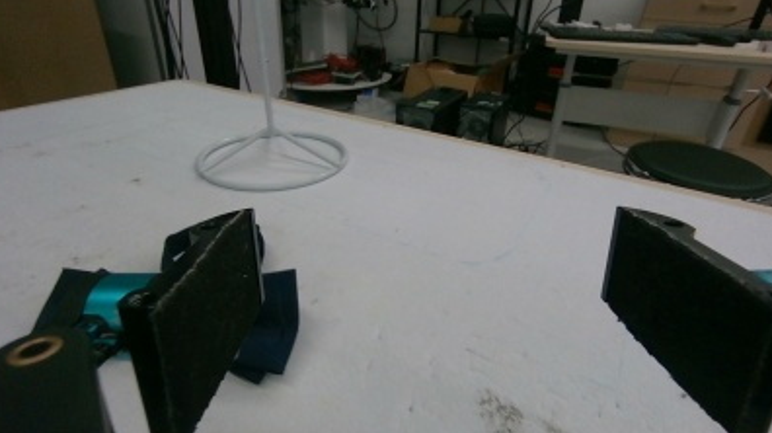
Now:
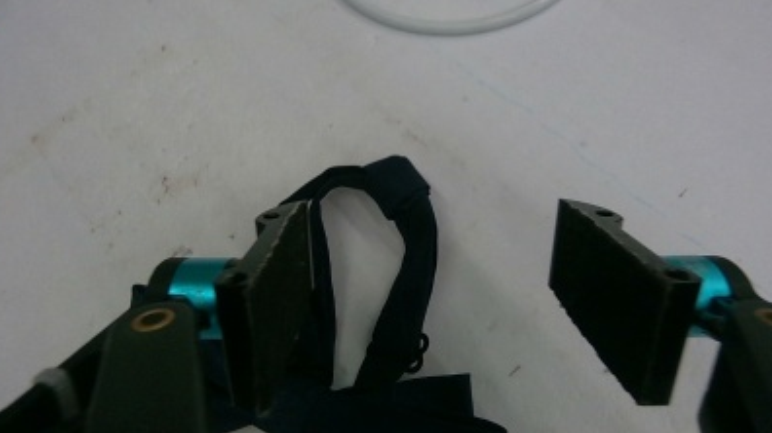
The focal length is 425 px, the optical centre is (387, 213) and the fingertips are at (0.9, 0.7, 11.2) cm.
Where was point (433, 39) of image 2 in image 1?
[265, 193]
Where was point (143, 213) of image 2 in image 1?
[54, 275]
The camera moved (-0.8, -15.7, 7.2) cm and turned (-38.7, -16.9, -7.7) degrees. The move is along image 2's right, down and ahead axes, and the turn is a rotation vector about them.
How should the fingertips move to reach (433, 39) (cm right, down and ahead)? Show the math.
Same point in image 1: (265, 193)
Lens distortion: small
With the camera's turn undone = (265, 193) rotated by (38.7, 16.9, 7.7) degrees = (409, -167)
Disparity in y = -167 - 39 = -206 px
Pixels from centre = -167 - 213 = -380 px
Depth = (focal length * move down - pixels from centre * move ahead) / disparity = (425 * (-15.7) - (-380) * 7.2) / (-206) = (-6672.5 - (-2736)) / (-206) = -3936.5 / (-206) = 19.1 cm
Right of the camera = (x - centre x) * depth / focal length = (433 - 387) * 19.1 / 425 = 2.1 cm
Down from the camera = (y - centre y) * depth / focal length = (39 - 213) * 19.1 / 425 = -7.8 cm
From the fingertips = (right, down, depth) - fingertips = (2.1, -7.8, 19.1) - (0.9, 0.7, 11.2) = (1.2, -8.5, 7.9) cm
Would closing now pinch that exact spot? no
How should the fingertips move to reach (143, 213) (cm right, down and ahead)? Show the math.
Same point in image 1: (54, 275)
Lens distortion: small
With the camera's turn undone = (54, 275) rotated by (38.7, 16.9, 7.7) degrees = (203, -62)
Disparity in y = -62 - 213 = -275 px
Pixels from centre = -62 - 213 = -275 px
Depth = (focal length * move down - pixels from centre * move ahead) / disparity = (425 * (-15.7) - (-275) * 7.2) / (-275) = (-6672.5 - (-1980)) / (-275) = -4692.5 / (-275) = 17.1 cm
Right of the camera = (x - centre x) * depth / focal length = (143 - 387) * 17.1 / 425 = -9.8 cm
Down from the camera = (y - centre y) * depth / focal length = (213 - 213) * 17.1 / 425 = 0.0 cm
From the fingertips = (right, down, depth) - fingertips = (-9.8, 0.0, 17.1) - (0.9, 0.7, 11.2) = (-10.7, -0.7, 5.9) cm
Would closing now pinch that exact spot? no
